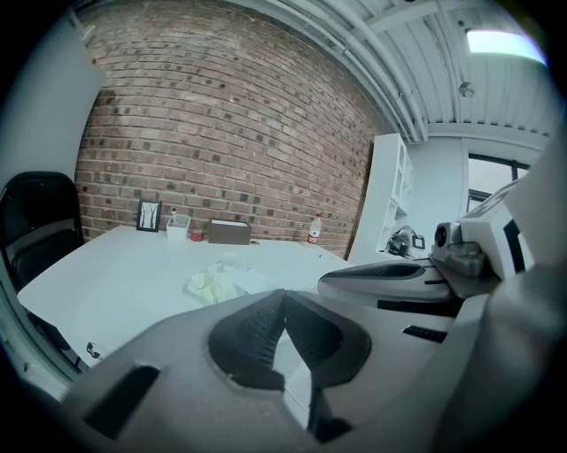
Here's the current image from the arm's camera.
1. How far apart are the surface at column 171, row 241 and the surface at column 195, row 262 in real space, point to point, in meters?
0.208
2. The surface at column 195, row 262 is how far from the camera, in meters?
0.395
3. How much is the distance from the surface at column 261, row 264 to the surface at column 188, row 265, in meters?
0.259
